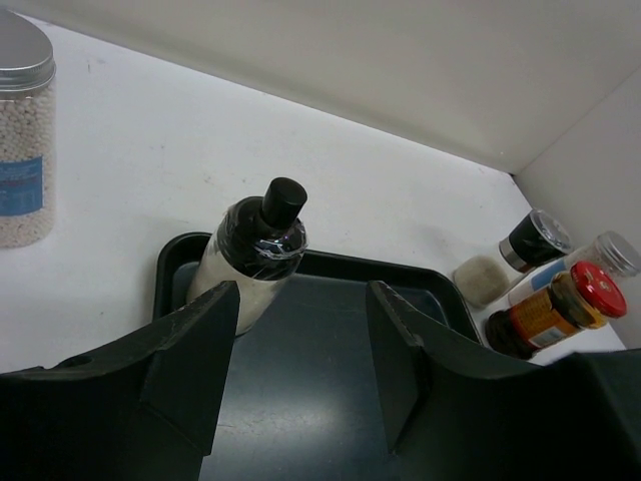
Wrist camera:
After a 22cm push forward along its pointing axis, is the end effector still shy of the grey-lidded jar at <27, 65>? no
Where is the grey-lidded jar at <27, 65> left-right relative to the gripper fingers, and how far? 5.6in left
